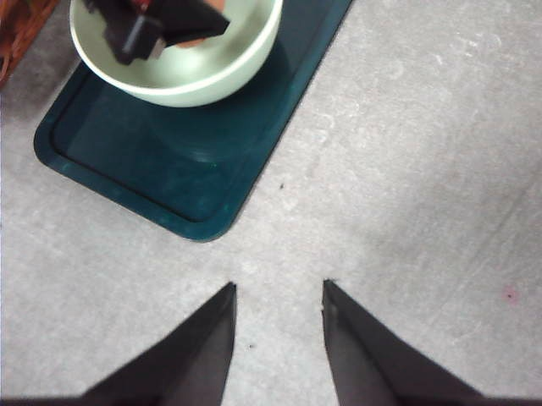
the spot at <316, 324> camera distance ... 24.3 centimetres
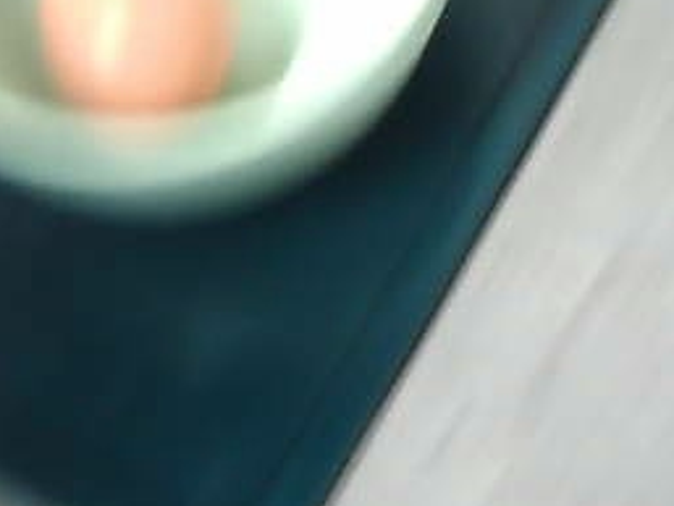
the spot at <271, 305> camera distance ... 28.7 centimetres
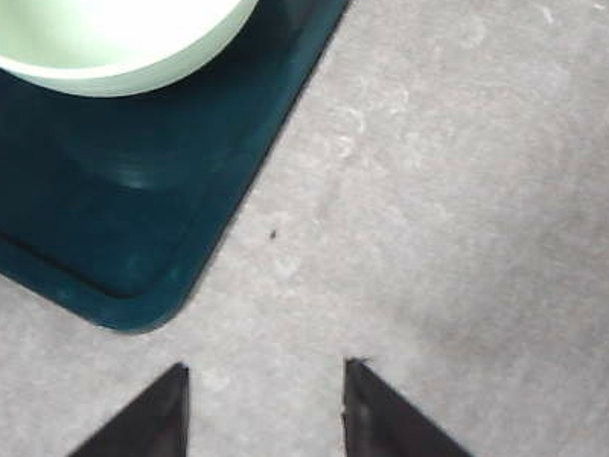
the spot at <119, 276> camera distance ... 26.2 centimetres
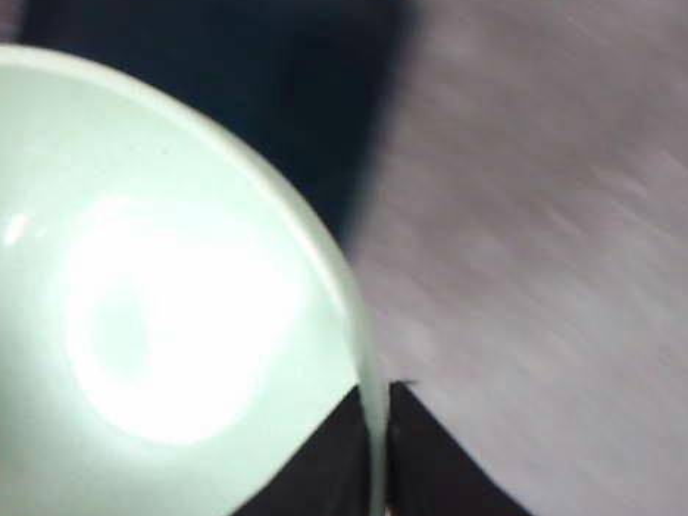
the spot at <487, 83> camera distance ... 24.6 centimetres
